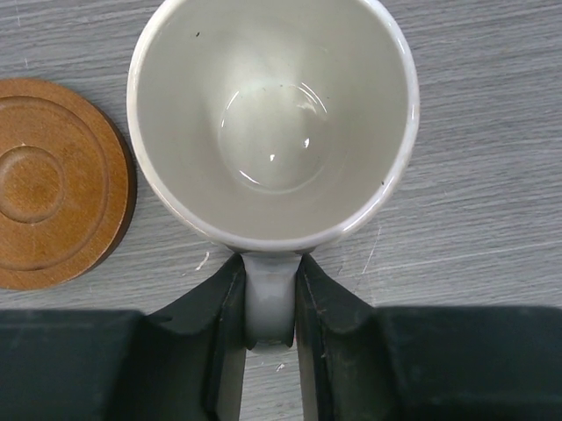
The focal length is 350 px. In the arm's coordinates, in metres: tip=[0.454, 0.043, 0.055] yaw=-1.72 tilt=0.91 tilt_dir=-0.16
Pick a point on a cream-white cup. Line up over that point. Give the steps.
Cream-white cup: at (274, 109)
Where the gripper would land: (271, 255)
Error right in the picture: about 0.001 m
Error up in the picture: about 0.067 m
Picture right, in the arm's axes = (cos(yaw), sin(yaw)) = (cos(-1.72), sin(-1.72)) = (-0.149, -0.989)
Picture up, in the arm's axes = (-sin(yaw), cos(yaw)) = (0.989, -0.149)
Move = error right * picture right + error up * picture up = 0.001 * (-0.149, -0.989) + 0.067 * (0.989, -0.149) = (0.066, -0.011) m
Goal = tip + move = (0.454, 0.043) + (0.066, -0.011) = (0.520, 0.032) m
Length of the move = sqrt(0.066^2 + (-0.011)^2) = 0.067 m
Lined up before the move (within 0.02 m)? 0.067 >= 0.02, so no
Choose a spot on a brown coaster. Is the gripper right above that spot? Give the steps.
Brown coaster: at (68, 181)
Where the gripper would land: (271, 255)
Error right in the picture: about -0.105 m
Error up in the picture: about 0.036 m
Picture right, in the arm's axes = (cos(yaw), sin(yaw)) = (cos(-1.72), sin(-1.72)) = (-0.149, -0.989)
Picture up, in the arm's axes = (-sin(yaw), cos(yaw)) = (0.989, -0.149)
Move = error right * picture right + error up * picture up = -0.105 * (-0.149, -0.989) + 0.036 * (0.989, -0.149) = (0.051, 0.098) m
Goal = tip + move = (0.454, 0.043) + (0.051, 0.098) = (0.505, 0.141) m
Length of the move = sqrt(0.051^2 + 0.098^2) = 0.110 m
Lined up (within 0.02 m)? 0.110 >= 0.02, so no
